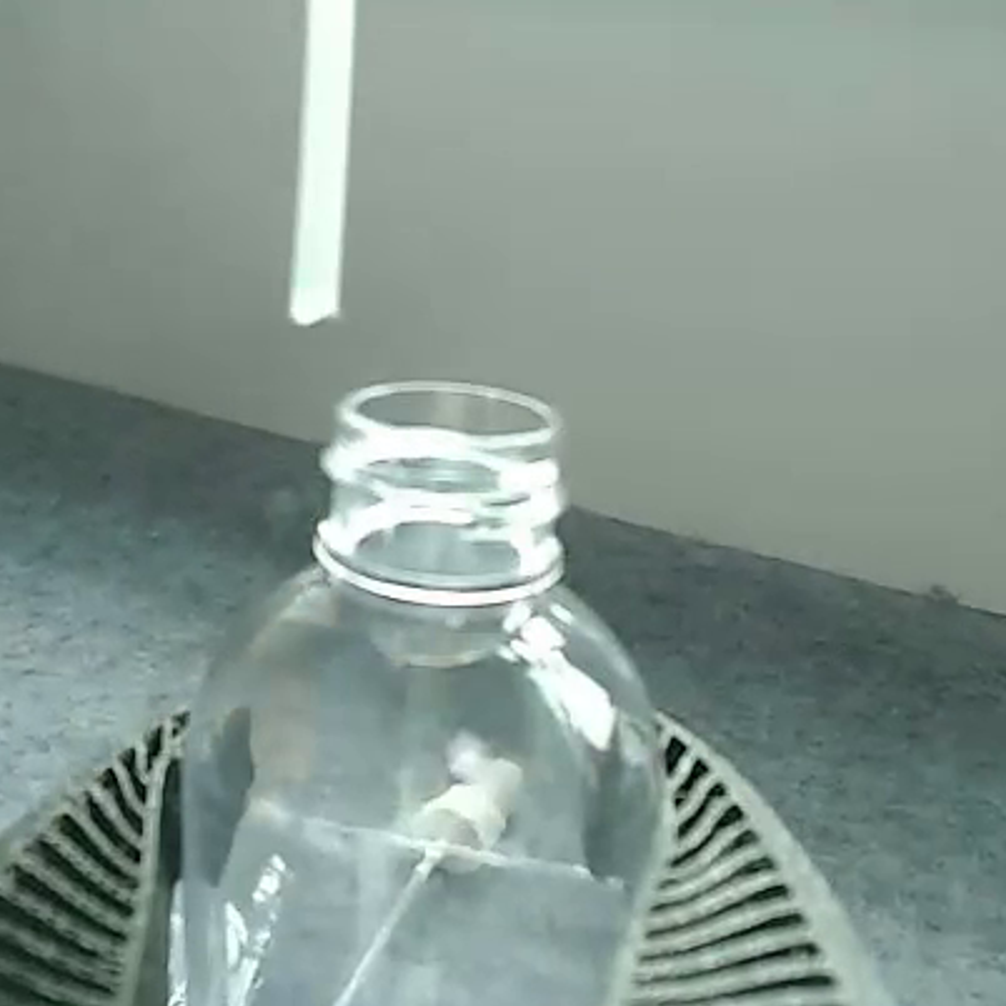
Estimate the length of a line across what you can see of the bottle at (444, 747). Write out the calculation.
Actual size ≈ 4.5 cm
Endpoints: (186, 743), (657, 751)
Apparent size = √((657 - 186)² + (751 - 743)²) = 471 px
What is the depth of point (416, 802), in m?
0.096
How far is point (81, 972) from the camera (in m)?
0.088
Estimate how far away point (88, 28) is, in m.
0.533
